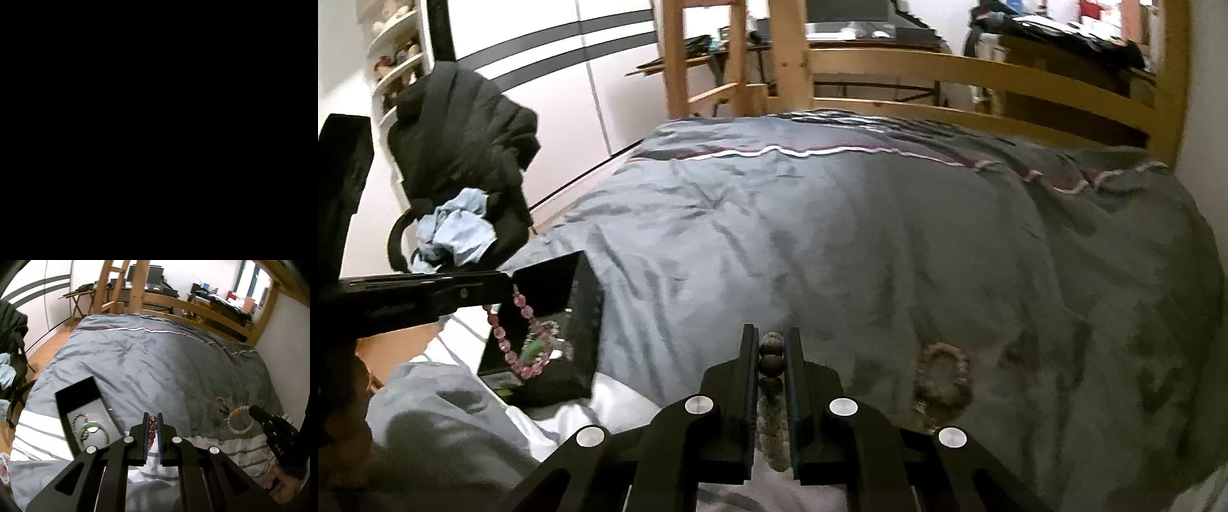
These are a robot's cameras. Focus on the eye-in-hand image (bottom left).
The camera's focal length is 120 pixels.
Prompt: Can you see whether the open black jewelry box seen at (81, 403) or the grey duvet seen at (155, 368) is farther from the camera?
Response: grey duvet

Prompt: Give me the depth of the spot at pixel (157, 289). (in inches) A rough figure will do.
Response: 51

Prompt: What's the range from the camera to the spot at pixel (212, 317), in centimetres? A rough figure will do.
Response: 75

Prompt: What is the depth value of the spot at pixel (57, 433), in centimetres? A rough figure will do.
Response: 21

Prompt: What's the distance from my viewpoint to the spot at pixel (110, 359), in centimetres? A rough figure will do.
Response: 40

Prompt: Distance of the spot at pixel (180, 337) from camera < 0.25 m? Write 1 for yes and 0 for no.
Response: 0

